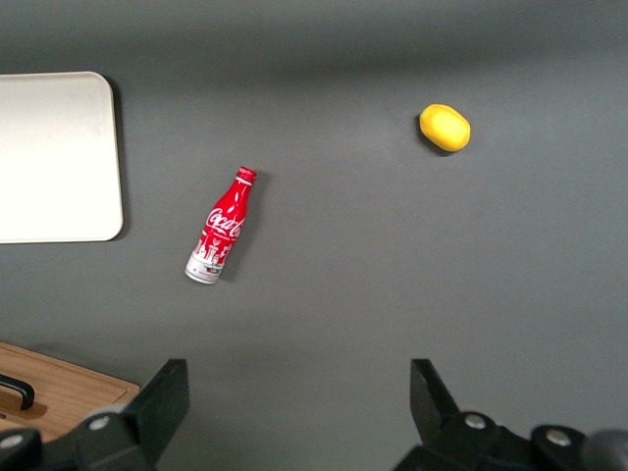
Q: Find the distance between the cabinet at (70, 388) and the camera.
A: 598 millimeters.
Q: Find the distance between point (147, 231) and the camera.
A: 625 millimeters.
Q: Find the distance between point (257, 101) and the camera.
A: 595 millimeters.
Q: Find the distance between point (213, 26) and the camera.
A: 582 millimeters.
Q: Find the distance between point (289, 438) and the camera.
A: 664 millimeters.
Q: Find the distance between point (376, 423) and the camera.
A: 656 millimeters.
